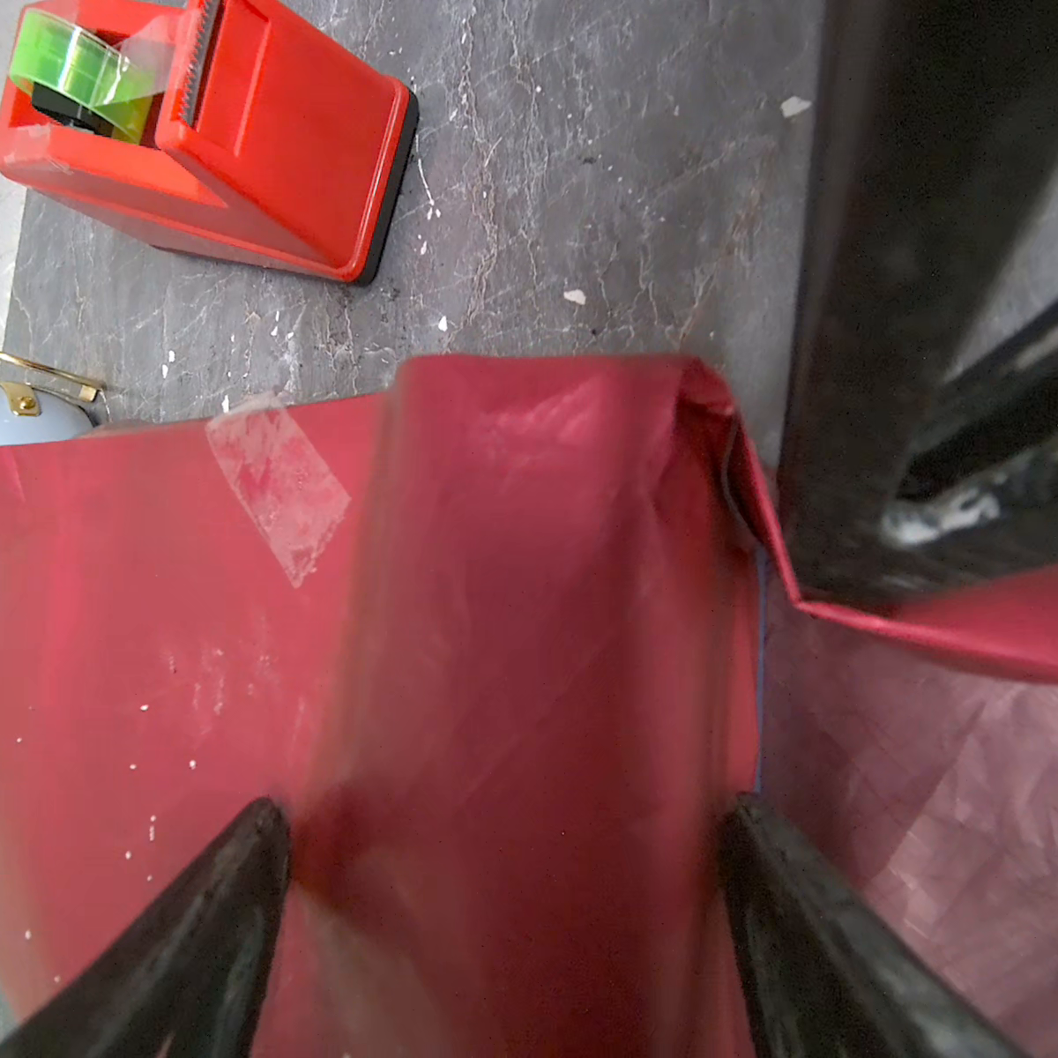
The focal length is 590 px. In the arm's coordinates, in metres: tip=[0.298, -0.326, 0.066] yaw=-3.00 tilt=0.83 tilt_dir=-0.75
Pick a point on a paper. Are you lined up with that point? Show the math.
Paper: pixel (119, 642)
Spot straight below the gripper: (635, 765)
Error right in the image ~ -0.077 m
Error up in the image ~ 0.028 m
Image right, in the arm's axes = (cos(yaw), sin(yaw)) = (cos(-3.00), sin(-3.00)) = (-0.990, -0.141)
Image up, in the arm's axes = (-sin(yaw), cos(yaw)) = (0.141, -0.990)
Move = error right * image right + error up * image up = -0.077 * (-0.990, -0.141) + 0.028 * (0.141, -0.990) = (0.080, -0.017) m
Goal = tip + move = (0.298, -0.326) + (0.080, -0.017) = (0.378, -0.343) m
Length of the move = sqrt(0.080**2 + (-0.017)**2) = 0.082 m
Lined up (within 0.02 m)? 0.082 >= 0.02, so no
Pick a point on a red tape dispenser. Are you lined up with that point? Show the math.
Red tape dispenser: pixel (212, 137)
Spot straight below the gripper: (635, 765)
Error right in the image ~ -0.084 m
Error up in the image ~ 0.146 m
Image right, in the arm's axes = (cos(yaw), sin(yaw)) = (cos(-3.00), sin(-3.00)) = (-0.990, -0.141)
Image up, in the arm's axes = (-sin(yaw), cos(yaw)) = (0.141, -0.990)
Move = error right * image right + error up * image up = -0.084 * (-0.990, -0.141) + 0.146 * (0.141, -0.990) = (0.104, -0.133) m
Goal = tip + move = (0.298, -0.326) + (0.104, -0.133) = (0.402, -0.459) m
Length of the move = sqrt(0.104**2 + (-0.133)**2) = 0.169 m
Lined up (within 0.02 m)? 0.169 >= 0.02, so no
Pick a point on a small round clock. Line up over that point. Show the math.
Small round clock: pixel (0, 417)
Spot straight below the gripper: (635, 765)
Error right in the image ~ -0.269 m
Error up in the image ~ 0.110 m
Image right, in the arm's axes = (cos(yaw), sin(yaw)) = (cos(-3.00), sin(-3.00)) = (-0.990, -0.141)
Image up, in the arm's axes = (-sin(yaw), cos(yaw)) = (0.141, -0.990)
Move = error right * image right + error up * image up = -0.269 * (-0.990, -0.141) + 0.110 * (0.141, -0.990) = (0.282, -0.071) m
Goal = tip + move = (0.298, -0.326) + (0.282, -0.071) = (0.580, -0.397) m
Length of the move = sqrt(0.282**2 + (-0.071)**2) = 0.291 m
Lined up before the move (within 0.02 m)? 0.291 >= 0.02, so no
